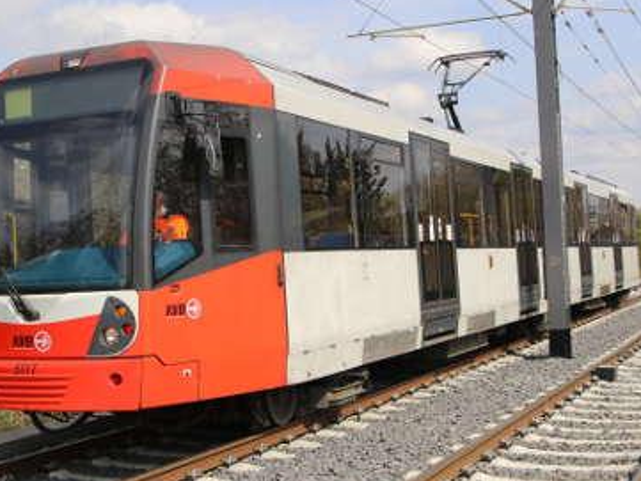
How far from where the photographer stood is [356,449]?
26.0 feet

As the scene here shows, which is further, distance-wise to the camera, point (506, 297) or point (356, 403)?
point (506, 297)

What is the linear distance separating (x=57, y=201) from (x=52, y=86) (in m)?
0.90

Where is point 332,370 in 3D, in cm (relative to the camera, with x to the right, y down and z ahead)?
(11, 114, 869)

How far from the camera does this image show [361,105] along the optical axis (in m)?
9.94

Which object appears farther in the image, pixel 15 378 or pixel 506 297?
pixel 506 297

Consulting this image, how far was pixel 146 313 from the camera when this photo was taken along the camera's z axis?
6.84 m

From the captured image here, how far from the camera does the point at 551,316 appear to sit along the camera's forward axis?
14253mm

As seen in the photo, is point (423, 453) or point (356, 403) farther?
point (356, 403)

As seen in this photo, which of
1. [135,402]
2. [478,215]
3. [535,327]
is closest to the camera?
[135,402]

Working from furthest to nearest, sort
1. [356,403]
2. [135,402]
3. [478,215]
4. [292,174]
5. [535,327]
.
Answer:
[535,327] > [478,215] > [356,403] > [292,174] > [135,402]

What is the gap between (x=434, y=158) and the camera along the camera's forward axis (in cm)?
1150

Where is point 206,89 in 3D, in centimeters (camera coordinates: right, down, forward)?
(-85, -113, 742)

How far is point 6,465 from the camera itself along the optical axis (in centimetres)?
743

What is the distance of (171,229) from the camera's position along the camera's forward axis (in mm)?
7073

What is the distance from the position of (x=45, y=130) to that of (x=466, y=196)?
21.5 ft

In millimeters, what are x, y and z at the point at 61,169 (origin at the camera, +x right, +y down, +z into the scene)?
(-1887, -519, 7285)

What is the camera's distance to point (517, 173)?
15.4 meters

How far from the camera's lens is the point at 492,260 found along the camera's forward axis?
13.6 m

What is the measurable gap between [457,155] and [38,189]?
249 inches

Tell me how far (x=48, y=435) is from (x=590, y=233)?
14.5 meters

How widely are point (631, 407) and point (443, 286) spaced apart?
267cm

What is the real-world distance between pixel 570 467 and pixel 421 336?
3851 mm
